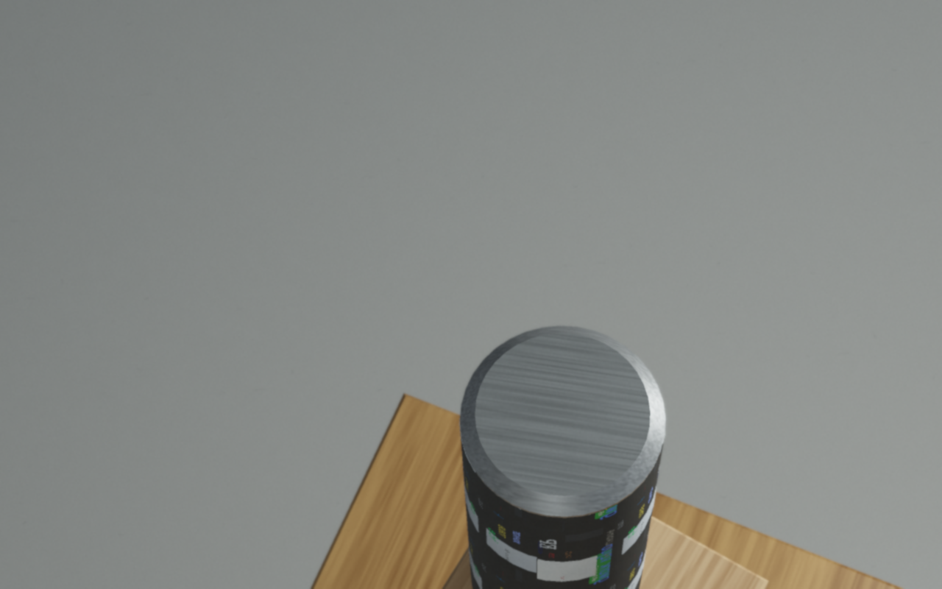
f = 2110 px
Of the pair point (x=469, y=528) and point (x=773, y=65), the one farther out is point (x=773, y=65).
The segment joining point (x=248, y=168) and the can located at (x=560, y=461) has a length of 122.8 cm.
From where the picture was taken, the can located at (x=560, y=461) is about 53.4 cm away.
